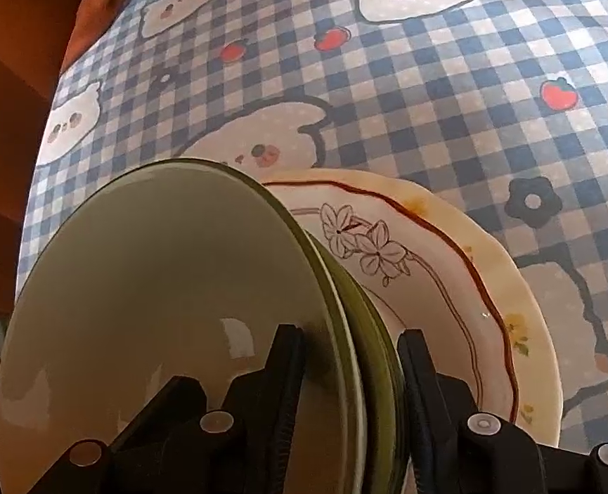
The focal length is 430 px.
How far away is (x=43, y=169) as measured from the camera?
0.35 metres

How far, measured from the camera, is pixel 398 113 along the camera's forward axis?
0.24 meters

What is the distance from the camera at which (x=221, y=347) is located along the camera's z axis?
139 mm

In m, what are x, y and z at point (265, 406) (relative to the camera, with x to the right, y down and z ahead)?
(-0.008, 0.033, 0.085)

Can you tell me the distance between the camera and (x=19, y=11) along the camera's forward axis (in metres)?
0.38

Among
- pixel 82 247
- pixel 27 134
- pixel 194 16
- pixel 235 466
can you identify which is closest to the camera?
pixel 235 466

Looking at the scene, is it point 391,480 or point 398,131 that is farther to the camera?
point 398,131

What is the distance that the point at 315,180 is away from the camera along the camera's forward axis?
18.1 centimetres

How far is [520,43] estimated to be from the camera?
223 mm

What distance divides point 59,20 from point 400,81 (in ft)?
1.51

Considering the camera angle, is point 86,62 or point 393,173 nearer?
point 393,173

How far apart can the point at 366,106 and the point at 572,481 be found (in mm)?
225

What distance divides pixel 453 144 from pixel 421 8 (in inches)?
4.57

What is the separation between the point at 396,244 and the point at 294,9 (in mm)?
232

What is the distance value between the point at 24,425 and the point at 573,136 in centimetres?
28.0

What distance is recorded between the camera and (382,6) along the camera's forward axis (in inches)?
10.60

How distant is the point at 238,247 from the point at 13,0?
1.668 feet

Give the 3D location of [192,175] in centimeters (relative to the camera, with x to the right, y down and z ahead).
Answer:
(-2.8, -1.8, 10.5)

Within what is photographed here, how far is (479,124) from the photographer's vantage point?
216mm

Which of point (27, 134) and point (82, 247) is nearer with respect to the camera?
point (82, 247)

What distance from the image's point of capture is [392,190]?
17.4 cm

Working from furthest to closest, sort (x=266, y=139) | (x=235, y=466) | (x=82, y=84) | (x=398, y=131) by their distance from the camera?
(x=82, y=84) > (x=266, y=139) > (x=398, y=131) > (x=235, y=466)

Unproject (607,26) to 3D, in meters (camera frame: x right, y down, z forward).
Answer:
(0.196, -0.146, 0.206)
